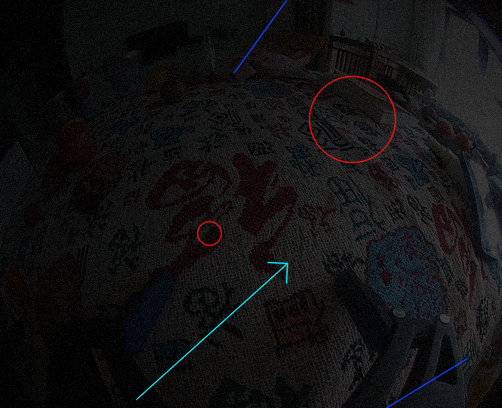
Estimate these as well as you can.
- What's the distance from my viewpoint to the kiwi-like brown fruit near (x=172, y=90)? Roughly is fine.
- ~25 centimeters
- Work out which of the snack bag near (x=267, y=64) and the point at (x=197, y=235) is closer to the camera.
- The point at (x=197, y=235)
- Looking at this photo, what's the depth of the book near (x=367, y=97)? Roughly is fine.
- ~24 centimeters
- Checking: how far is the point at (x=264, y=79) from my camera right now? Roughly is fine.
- ~35 centimeters
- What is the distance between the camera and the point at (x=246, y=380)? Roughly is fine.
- ~7 centimeters
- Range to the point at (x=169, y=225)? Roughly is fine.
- ~13 centimeters
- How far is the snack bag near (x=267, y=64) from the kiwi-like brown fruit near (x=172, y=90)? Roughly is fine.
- ~20 centimeters
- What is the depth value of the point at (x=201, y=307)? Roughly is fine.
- ~10 centimeters
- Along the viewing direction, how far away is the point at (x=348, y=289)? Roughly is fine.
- ~9 centimeters
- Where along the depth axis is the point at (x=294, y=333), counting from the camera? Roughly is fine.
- ~9 centimeters
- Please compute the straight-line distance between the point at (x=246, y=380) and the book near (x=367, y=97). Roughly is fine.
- ~39 centimeters
